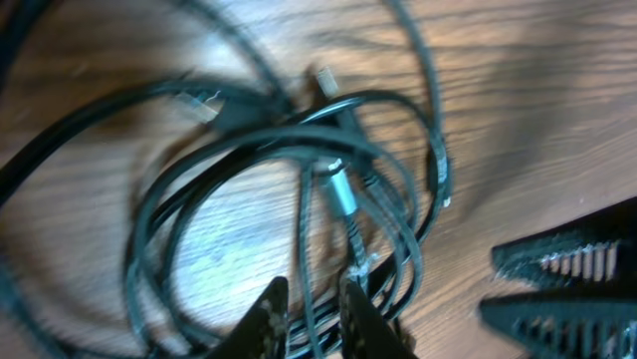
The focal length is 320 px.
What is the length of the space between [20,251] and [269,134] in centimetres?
8.8

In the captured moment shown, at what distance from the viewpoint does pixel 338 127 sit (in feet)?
0.43

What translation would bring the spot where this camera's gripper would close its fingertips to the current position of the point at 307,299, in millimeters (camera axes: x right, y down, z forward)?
(-6, 27, 69)

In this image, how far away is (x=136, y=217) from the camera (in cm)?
11.3

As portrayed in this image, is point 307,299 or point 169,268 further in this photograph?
point 307,299

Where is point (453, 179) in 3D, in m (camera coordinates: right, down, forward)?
(0.076, 0.000, 0.183)

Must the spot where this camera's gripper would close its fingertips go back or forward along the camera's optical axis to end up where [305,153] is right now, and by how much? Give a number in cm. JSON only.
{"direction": "forward", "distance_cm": 2.6}

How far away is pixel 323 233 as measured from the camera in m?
0.16

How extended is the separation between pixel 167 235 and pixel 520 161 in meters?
0.21

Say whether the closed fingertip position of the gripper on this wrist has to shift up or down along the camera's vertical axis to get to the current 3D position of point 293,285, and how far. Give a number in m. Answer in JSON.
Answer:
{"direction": "down", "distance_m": 0.019}

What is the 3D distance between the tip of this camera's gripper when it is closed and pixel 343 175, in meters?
0.05

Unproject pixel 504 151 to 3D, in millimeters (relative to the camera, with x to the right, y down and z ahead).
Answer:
(111, -17, 193)

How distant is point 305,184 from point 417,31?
0.08 metres

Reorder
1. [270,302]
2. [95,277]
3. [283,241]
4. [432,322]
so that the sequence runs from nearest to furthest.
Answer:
[270,302], [95,277], [283,241], [432,322]

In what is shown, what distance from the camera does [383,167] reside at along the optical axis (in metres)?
0.15

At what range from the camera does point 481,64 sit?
0.513 ft

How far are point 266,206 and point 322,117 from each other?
0.04m

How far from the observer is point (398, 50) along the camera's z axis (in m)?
0.13

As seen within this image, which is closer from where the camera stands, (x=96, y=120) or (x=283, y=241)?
(x=96, y=120)

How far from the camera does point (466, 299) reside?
0.822 ft

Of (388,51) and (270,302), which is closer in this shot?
(270,302)

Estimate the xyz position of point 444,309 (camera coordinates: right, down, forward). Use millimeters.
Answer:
(93, 97, 241)

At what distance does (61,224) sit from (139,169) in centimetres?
3.0

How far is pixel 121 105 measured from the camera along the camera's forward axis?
0.10 m

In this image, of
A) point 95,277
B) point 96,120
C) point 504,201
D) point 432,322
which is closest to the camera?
point 96,120

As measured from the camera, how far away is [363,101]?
0.13 metres
